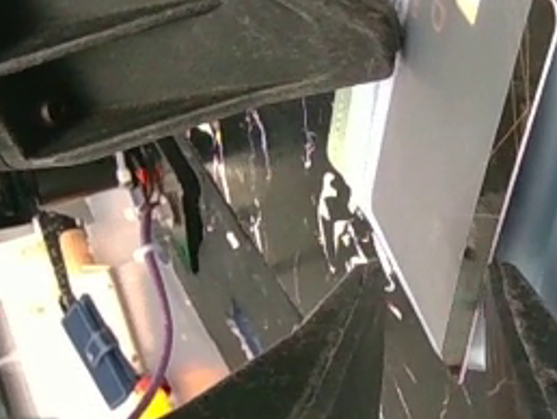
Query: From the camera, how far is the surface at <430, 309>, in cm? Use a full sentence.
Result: The surface at <430, 309> is at a depth of 17.5 cm.
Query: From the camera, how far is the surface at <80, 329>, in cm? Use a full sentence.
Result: The surface at <80, 329> is at a depth of 86.6 cm.
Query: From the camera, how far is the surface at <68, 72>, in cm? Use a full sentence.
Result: The surface at <68, 72> is at a depth of 18.8 cm.
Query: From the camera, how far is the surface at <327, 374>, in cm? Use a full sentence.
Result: The surface at <327, 374> is at a depth of 9.6 cm.
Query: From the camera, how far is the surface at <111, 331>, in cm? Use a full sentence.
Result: The surface at <111, 331> is at a depth of 85.1 cm.
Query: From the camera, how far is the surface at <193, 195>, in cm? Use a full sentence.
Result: The surface at <193, 195> is at a depth of 44.2 cm.
